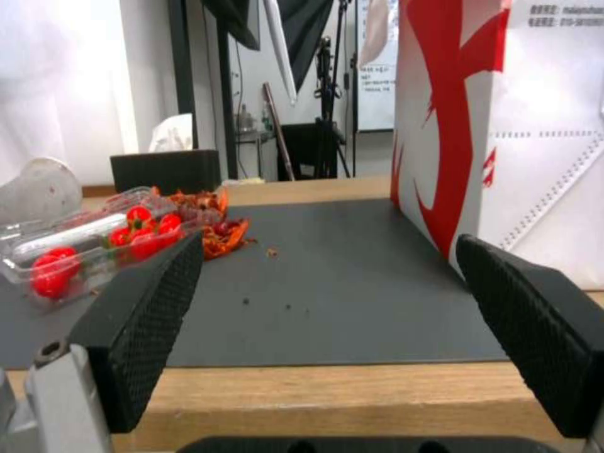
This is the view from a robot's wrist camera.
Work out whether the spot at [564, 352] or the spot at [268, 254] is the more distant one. the spot at [268, 254]
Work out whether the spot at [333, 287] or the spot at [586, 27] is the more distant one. the spot at [333, 287]
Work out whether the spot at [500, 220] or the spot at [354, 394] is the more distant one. the spot at [500, 220]
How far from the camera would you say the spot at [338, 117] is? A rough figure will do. 262cm
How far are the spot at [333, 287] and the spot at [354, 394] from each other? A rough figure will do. 11cm
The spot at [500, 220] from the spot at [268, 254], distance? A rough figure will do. 23cm
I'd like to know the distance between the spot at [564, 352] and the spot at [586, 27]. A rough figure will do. 20cm
